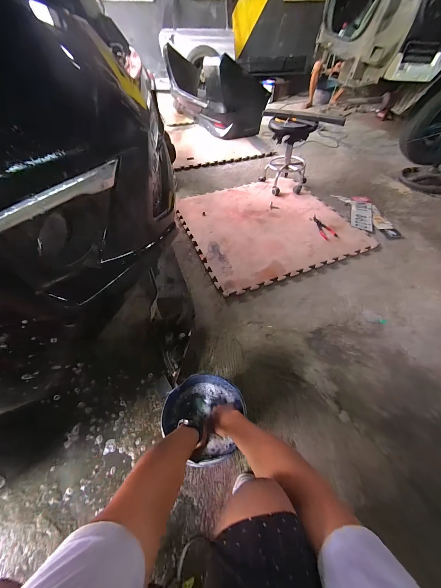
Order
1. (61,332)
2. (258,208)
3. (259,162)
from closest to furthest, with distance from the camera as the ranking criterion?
1. (61,332)
2. (258,208)
3. (259,162)

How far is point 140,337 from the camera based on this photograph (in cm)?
103.1

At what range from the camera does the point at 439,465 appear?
691 millimetres

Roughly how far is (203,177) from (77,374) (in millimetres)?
1816

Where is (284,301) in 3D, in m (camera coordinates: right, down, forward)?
(0.316, 0.039, 1.127)

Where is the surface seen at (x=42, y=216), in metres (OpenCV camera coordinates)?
(-0.248, -0.108, 0.315)

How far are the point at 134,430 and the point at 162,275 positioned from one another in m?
0.710

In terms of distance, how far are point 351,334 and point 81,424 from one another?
1.130m

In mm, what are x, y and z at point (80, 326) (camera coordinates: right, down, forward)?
(-321, 75, 518)

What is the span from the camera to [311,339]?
103.2cm

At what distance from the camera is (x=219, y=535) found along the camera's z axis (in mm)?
279

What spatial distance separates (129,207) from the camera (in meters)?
0.652

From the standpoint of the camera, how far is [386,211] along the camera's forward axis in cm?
170.3

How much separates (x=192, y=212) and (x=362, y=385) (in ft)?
4.672

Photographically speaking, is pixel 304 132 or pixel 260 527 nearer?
pixel 260 527

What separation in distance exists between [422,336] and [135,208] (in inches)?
57.77

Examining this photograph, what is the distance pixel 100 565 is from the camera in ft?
0.708

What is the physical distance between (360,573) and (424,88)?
2.660 m

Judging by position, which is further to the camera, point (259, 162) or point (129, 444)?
point (259, 162)

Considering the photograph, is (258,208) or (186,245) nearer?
(186,245)

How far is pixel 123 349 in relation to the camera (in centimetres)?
100.7

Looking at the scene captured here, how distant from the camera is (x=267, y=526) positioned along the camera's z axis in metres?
0.272

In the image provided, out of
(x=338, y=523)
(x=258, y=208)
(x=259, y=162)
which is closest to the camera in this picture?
(x=338, y=523)
